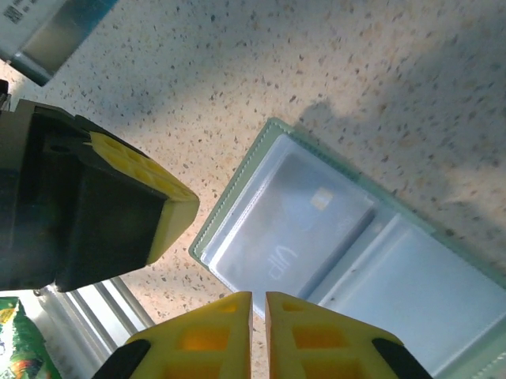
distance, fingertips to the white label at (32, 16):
10.5 cm.
